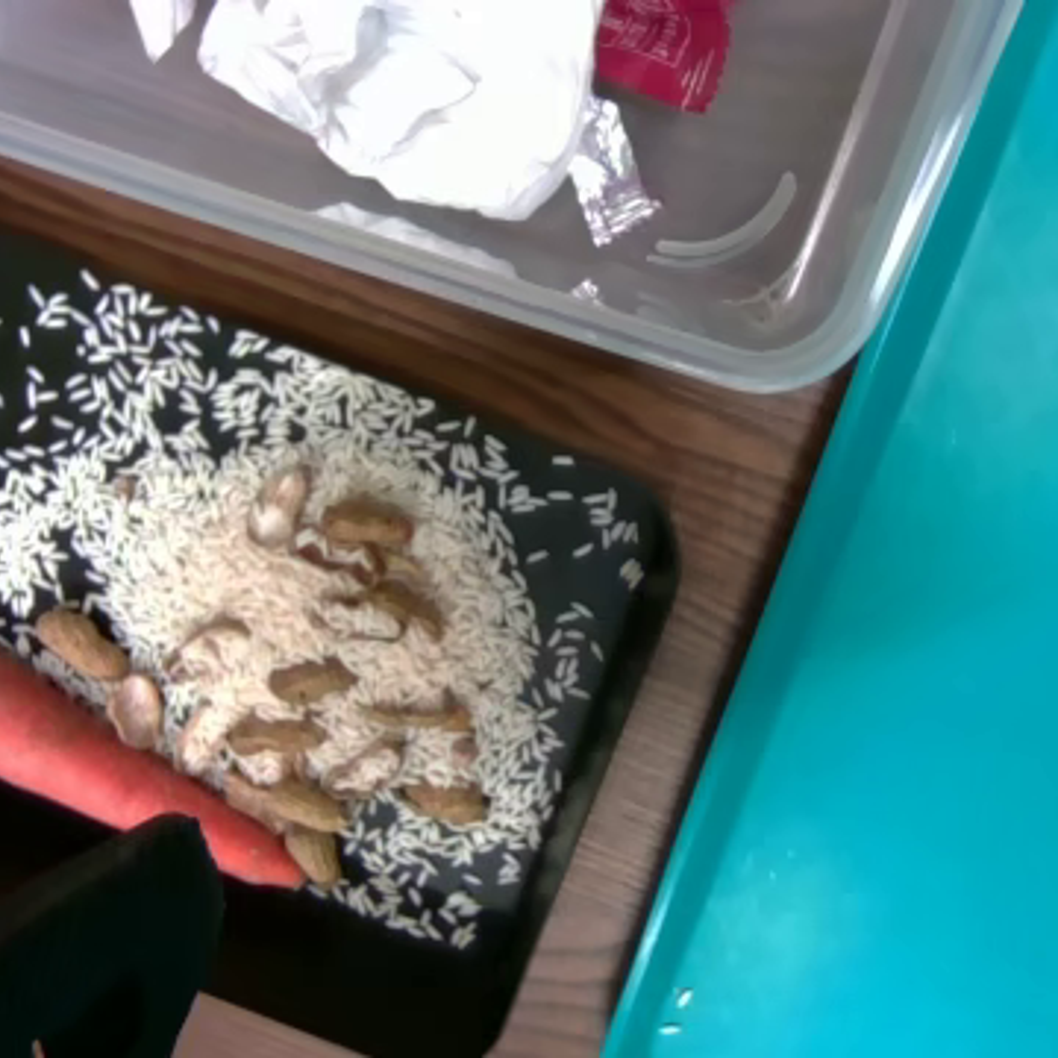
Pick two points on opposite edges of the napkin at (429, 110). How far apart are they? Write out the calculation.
Physical span ≈ 7.3 cm
Opposite edges: (265, 110), (586, 110)
Apparent span = 586 − 265 = 321 px
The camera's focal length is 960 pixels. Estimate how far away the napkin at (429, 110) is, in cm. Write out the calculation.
Distance from the camera = focal length × physical span ÷ apparent span = 960 × 7.3 ÷ 321 = 21.8 cm
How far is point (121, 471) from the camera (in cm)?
27.7
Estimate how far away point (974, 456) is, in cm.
25.7
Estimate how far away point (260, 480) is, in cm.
27.2
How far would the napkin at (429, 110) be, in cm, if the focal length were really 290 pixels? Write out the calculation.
Distance from the camera = focal length × physical span ÷ apparent span = 290 × 7.3 ÷ 321 = 6.6 cm
